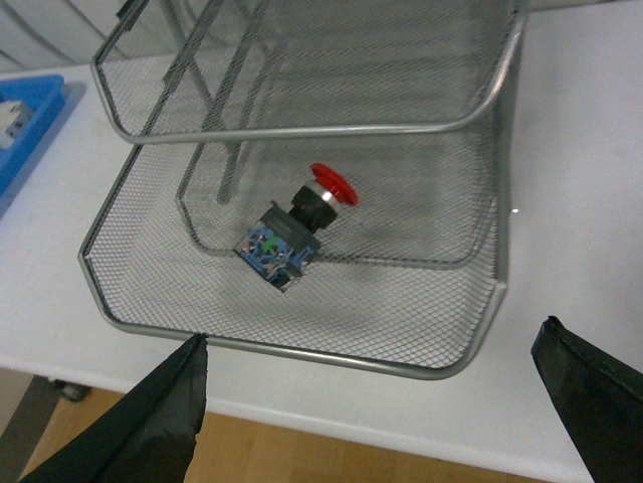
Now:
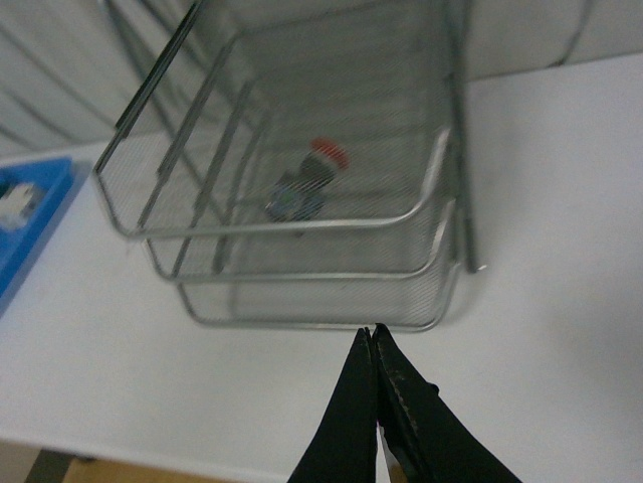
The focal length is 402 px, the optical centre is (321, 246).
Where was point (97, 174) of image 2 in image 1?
[97, 66]
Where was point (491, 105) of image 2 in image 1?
[533, 39]
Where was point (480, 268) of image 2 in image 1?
[513, 211]
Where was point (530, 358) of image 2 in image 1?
[564, 306]
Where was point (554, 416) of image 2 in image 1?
hidden
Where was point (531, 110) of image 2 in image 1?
[578, 46]
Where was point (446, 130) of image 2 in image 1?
[521, 20]
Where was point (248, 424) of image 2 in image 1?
[253, 360]
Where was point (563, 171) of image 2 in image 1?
[610, 113]
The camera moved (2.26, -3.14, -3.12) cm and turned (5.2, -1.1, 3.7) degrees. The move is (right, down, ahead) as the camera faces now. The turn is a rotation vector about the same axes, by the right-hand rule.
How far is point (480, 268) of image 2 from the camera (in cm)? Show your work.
Match in image 1: (513, 211)
Lens distortion: small
With the camera's turn undone = (513, 211) rotated by (-5.2, 1.1, -3.7) degrees = (520, 235)
Disparity in x = 520 - 480 = 40 px
Pixels from centre = 520 - 321 = 199 px
Depth = (focal length × move right - pixels from centre × move ahead) / disparity = (402 × 2.26 - 199 × (-3.12)) / 40 = (908.52 - (-620.88)) / 40 = 1529.4 / 40 = 38.2 cm
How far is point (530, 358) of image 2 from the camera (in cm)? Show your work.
Match in image 1: (564, 306)
Lens distortion: small
With the camera's turn undone = (564, 306) rotated by (-5.2, 1.1, -3.7) degrees = (583, 328)
Disparity in x = 583 - 530 = 53 px
Pixels from centre = 583 - 321 = 262 px
Depth = (focal length × move right - pixels from centre × move ahead) / disparity = (402 × 2.26 - 262 × (-3.12)) / 53 = (908.52 - (-817.44)) / 53 = 1725.96 / 53 = 32.6 cm
